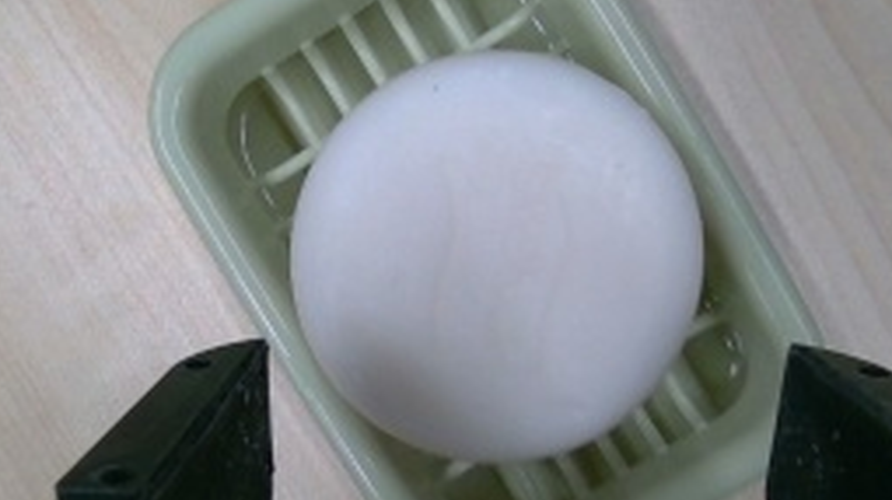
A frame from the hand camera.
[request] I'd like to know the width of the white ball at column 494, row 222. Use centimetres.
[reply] Around 6.2 cm across.
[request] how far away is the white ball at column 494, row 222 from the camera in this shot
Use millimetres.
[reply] That's 113 mm.
